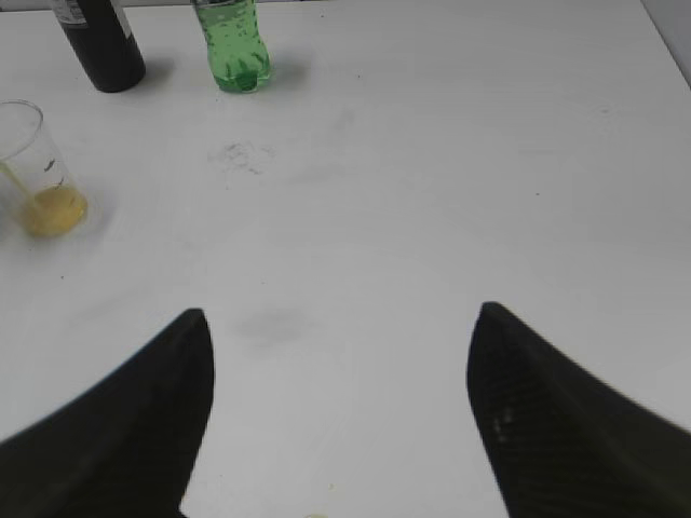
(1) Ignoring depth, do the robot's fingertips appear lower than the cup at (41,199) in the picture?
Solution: yes
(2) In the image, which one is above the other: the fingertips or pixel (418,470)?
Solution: the fingertips
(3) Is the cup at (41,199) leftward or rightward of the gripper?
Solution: left
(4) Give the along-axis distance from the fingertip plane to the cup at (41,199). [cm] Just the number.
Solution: 29.9
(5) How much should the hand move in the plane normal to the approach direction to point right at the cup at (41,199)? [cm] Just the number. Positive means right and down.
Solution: (-23.0, 7.1)
